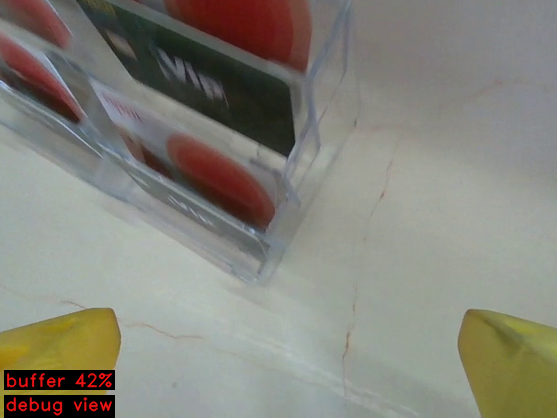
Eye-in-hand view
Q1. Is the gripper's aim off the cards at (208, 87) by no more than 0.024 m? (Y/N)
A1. N.

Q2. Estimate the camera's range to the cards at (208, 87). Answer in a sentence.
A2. The estimated depth of the cards at (208, 87) from the camera is 0.123 m.

